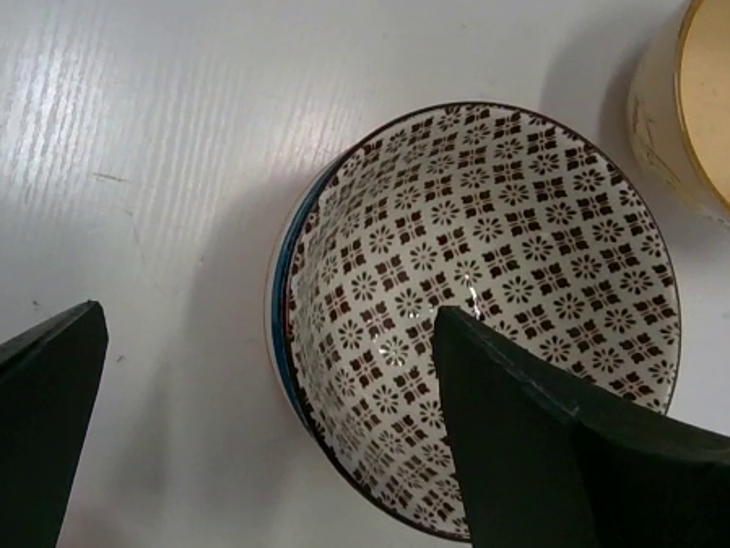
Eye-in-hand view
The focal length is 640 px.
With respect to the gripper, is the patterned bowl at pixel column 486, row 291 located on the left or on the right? right
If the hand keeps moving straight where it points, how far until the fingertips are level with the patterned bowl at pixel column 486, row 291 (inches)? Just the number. 1.8
